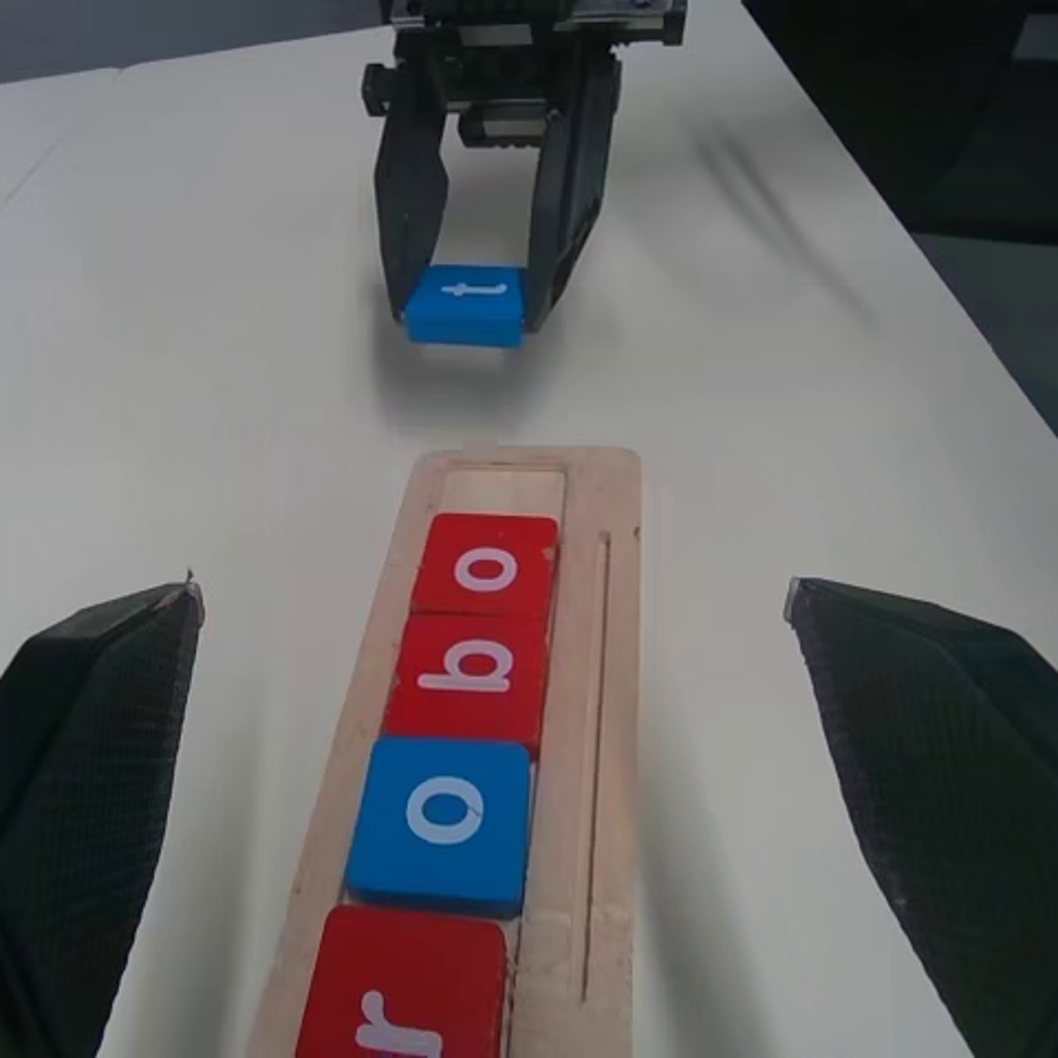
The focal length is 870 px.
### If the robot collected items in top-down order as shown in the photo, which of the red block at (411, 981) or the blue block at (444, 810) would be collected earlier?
the blue block

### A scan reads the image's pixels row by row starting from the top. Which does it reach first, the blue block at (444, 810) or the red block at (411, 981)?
the blue block

